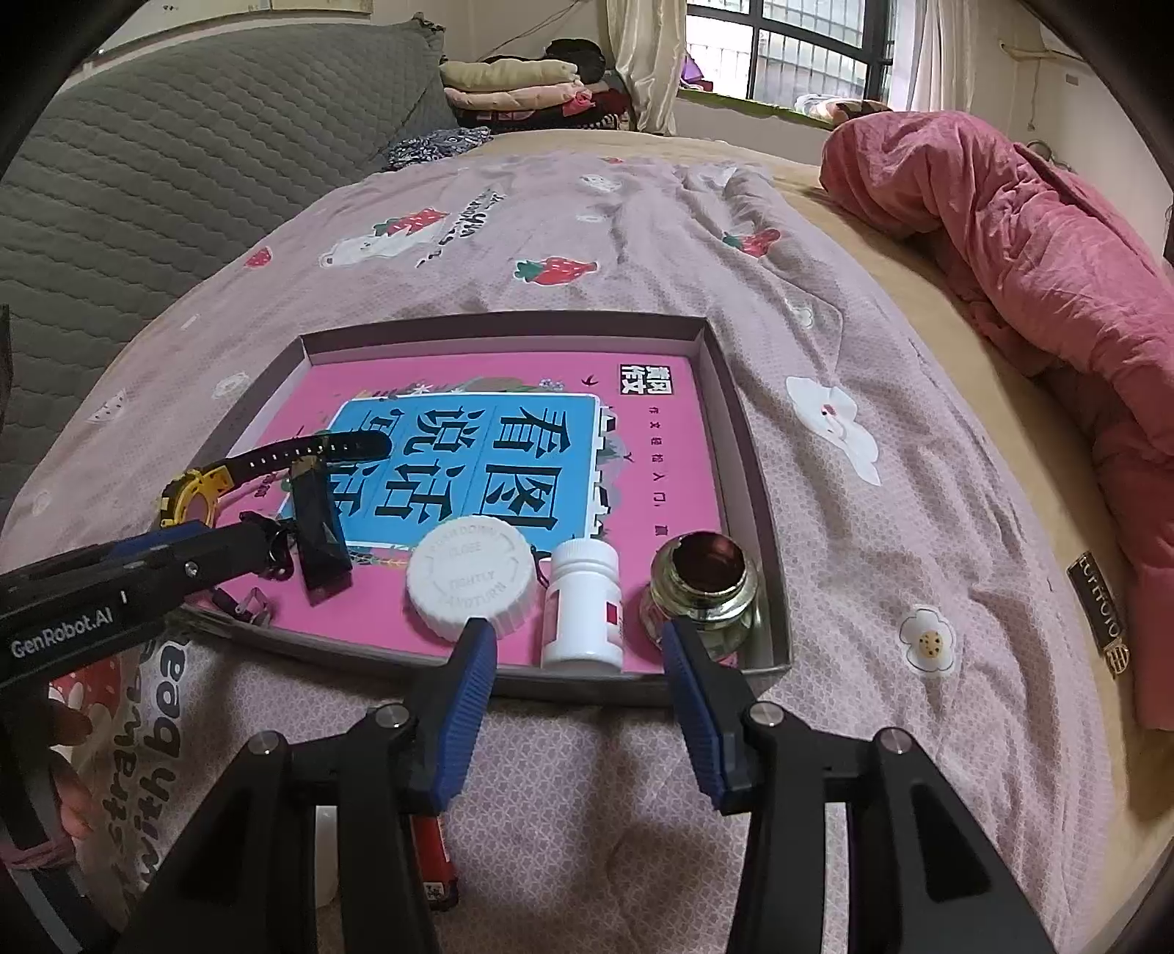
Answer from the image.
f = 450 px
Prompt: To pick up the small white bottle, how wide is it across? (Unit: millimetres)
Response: 25

